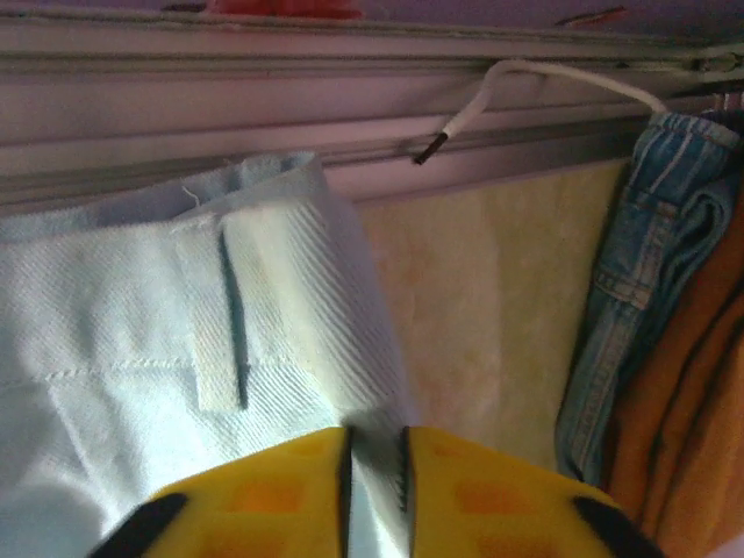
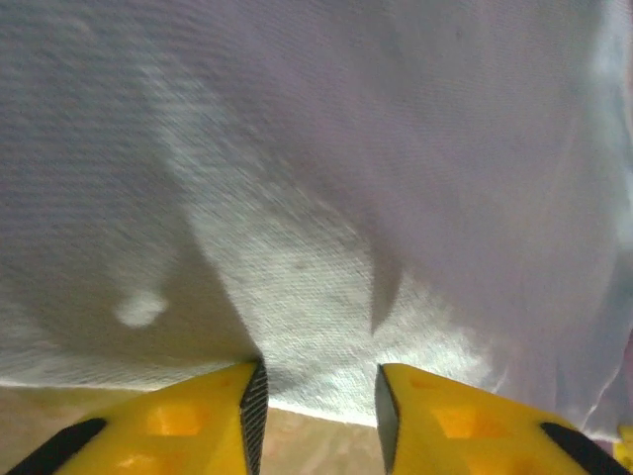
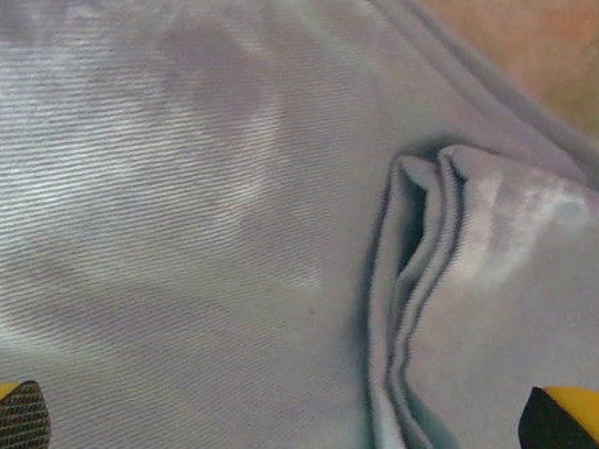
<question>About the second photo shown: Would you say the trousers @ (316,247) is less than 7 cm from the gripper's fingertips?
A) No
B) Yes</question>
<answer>B</answer>
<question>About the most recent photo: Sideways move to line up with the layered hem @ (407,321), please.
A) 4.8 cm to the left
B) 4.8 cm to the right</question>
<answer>B</answer>
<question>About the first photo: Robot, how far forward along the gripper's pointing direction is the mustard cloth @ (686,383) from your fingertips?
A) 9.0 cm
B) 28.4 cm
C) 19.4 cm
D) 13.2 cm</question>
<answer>D</answer>
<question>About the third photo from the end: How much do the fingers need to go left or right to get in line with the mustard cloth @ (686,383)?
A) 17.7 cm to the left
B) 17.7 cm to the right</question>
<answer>B</answer>
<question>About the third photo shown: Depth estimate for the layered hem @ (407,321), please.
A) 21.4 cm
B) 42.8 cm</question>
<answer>A</answer>
